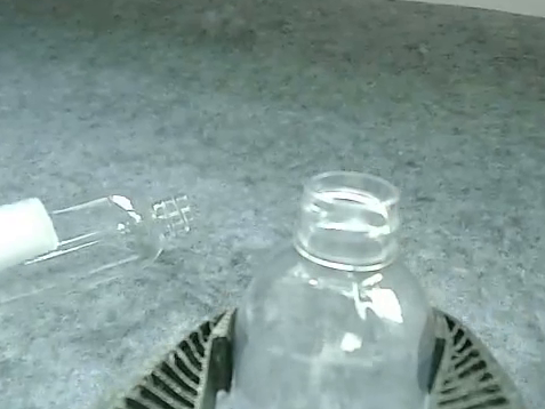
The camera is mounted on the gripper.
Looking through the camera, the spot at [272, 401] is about 110 mm away.
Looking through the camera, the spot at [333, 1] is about 425 mm away.
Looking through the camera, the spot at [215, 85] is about 358 mm away.
